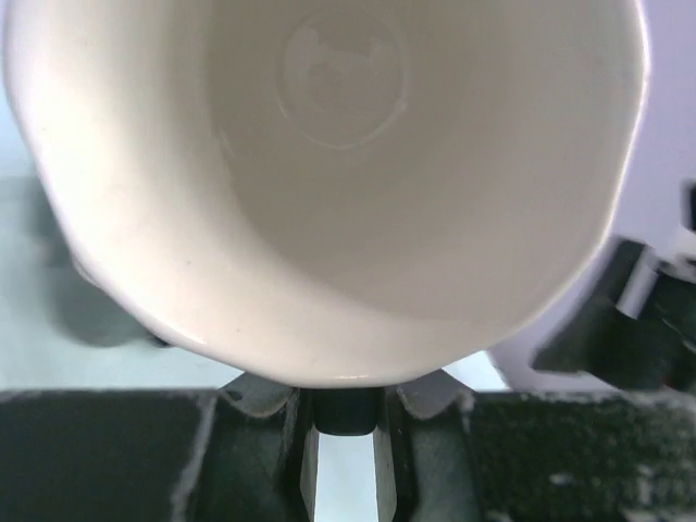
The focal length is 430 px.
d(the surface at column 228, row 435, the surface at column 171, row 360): 45 cm
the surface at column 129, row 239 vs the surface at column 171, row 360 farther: the surface at column 171, row 360
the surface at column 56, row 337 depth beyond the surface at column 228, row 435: 35 cm
